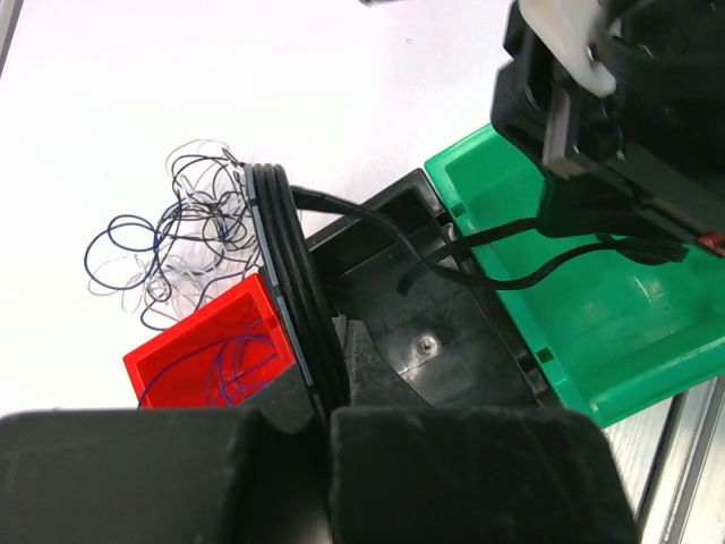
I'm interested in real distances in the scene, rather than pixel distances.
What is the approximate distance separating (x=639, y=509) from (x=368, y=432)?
1.052ft

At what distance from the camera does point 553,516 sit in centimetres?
2.9

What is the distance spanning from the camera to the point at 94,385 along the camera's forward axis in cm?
41.0

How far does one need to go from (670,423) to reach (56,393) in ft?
1.675

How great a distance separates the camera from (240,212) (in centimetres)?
37.7

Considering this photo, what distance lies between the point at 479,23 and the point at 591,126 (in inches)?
10.88

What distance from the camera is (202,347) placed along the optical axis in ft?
1.083

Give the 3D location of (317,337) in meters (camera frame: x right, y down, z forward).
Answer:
(-0.009, 0.011, 0.082)

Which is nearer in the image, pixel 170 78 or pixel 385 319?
pixel 385 319

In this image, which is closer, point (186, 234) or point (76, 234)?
point (186, 234)

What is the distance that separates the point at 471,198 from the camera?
0.314 meters

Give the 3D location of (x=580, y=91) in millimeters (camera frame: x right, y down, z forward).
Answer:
(52, -45, 107)

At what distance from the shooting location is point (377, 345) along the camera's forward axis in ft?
1.081

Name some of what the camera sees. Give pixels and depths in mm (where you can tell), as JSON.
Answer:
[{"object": "table", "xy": [374, 102], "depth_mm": 350}, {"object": "black cable", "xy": [297, 283]}]

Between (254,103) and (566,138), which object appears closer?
(566,138)

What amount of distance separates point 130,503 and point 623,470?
1.054 ft

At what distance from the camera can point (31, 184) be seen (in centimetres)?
46.1

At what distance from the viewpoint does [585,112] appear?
0.343 ft
